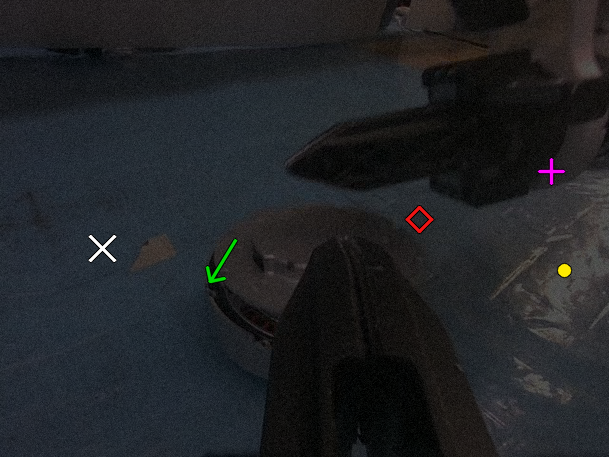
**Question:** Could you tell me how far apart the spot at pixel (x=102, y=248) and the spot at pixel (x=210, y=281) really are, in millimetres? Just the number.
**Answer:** 103

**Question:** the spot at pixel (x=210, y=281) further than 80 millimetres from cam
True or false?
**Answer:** True.

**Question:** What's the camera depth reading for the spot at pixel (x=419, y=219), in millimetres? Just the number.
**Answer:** 277

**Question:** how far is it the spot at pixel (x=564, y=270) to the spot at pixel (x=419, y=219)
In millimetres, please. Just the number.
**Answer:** 98

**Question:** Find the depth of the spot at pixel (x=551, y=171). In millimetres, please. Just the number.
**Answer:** 155

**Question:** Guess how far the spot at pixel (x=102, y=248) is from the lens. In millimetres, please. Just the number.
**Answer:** 226

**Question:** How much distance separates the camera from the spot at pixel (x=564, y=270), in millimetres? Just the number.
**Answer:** 241

